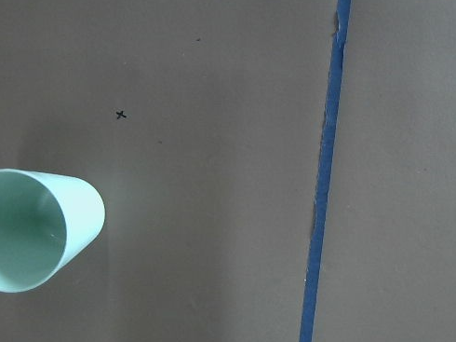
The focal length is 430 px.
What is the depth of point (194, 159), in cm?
34.1
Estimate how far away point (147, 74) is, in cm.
33.7
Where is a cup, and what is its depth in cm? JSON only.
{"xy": [33, 219], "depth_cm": 33.5}
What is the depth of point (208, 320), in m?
0.350
